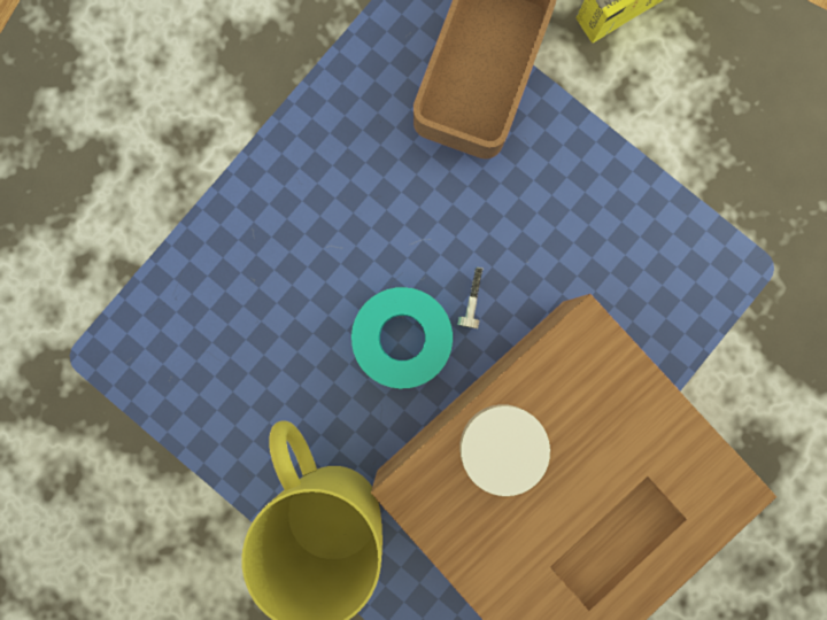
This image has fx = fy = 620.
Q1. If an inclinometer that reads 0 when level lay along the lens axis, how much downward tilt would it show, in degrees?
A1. 87°

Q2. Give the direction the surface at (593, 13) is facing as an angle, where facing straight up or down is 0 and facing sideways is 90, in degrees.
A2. 90°

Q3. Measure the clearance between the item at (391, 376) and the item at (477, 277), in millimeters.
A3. 5 mm

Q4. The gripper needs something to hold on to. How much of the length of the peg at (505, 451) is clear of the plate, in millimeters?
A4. 12 mm

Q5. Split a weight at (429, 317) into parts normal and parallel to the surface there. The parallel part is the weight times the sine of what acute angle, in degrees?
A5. 0°

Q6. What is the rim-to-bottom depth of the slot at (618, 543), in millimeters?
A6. 10 mm

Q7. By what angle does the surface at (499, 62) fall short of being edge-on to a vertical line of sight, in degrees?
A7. 90°

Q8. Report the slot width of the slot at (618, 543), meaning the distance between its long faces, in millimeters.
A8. 34 mm

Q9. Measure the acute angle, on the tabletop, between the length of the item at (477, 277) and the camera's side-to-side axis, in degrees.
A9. 79°

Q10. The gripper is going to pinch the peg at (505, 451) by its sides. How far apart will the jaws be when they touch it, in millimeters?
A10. 51 mm

